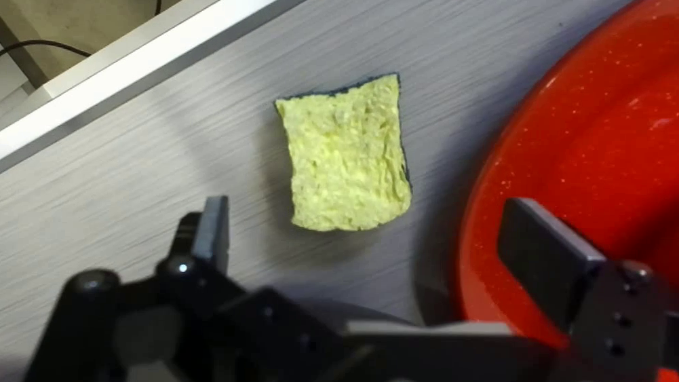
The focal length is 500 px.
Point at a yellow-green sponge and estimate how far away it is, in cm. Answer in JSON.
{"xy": [348, 158], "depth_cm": 21.6}
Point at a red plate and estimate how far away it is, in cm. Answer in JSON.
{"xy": [599, 137], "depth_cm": 21.5}
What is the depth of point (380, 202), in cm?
22.1
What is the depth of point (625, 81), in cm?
19.8
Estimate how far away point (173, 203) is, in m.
0.245
